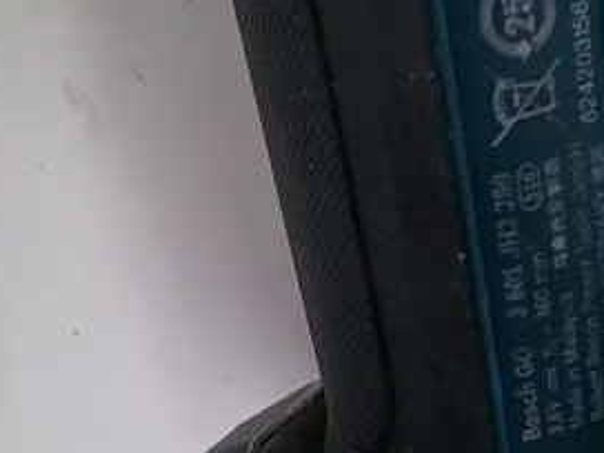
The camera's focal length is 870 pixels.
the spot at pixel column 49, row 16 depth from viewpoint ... 9 cm
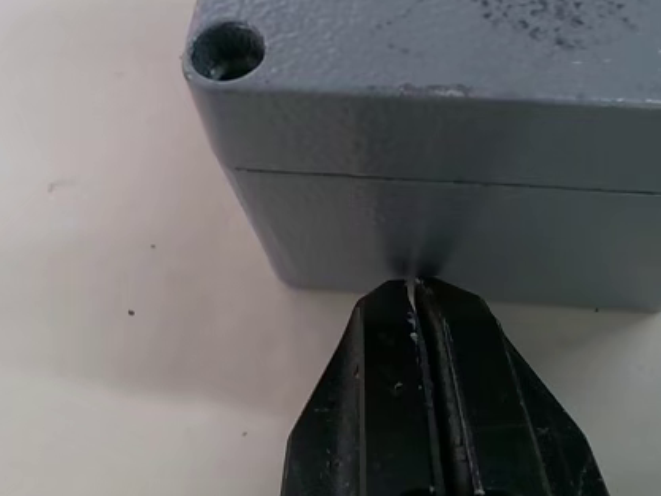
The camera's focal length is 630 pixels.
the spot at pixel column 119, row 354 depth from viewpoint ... 11 cm
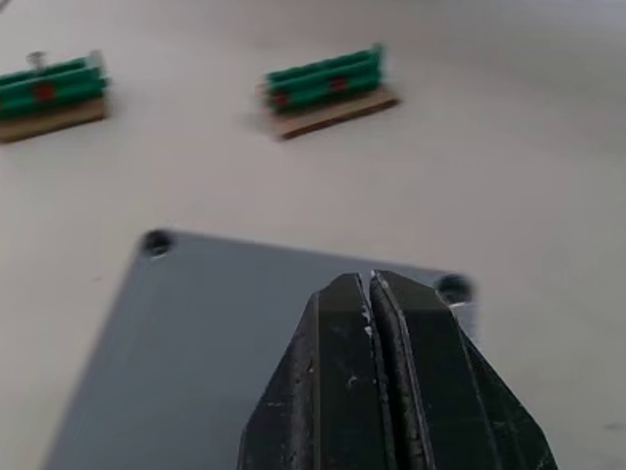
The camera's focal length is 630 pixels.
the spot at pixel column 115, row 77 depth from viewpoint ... 27 cm
